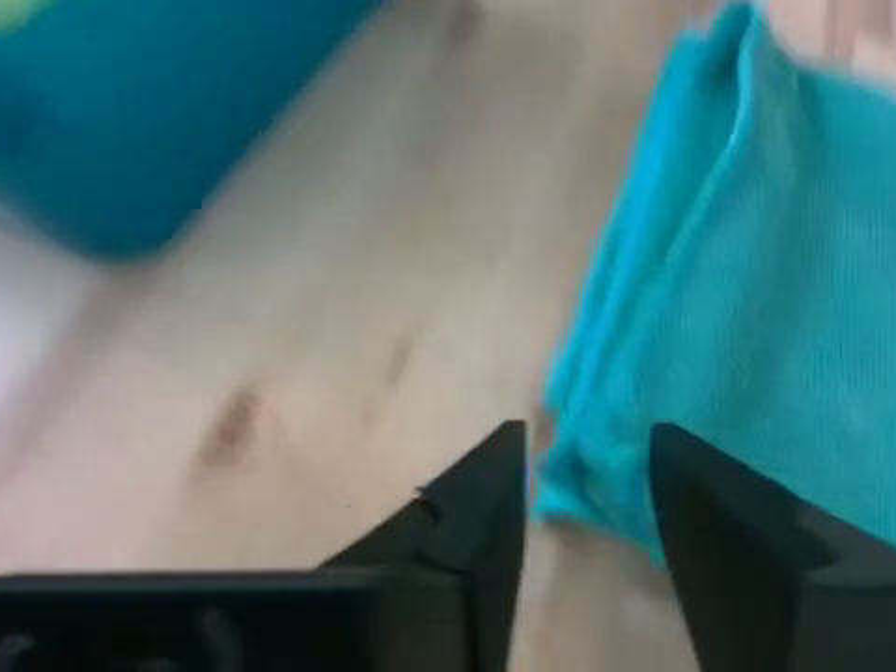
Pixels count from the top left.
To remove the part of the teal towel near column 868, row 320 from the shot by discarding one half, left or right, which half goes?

right

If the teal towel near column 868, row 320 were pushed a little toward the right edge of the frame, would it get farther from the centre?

yes

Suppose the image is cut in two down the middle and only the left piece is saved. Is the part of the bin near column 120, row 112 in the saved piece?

yes

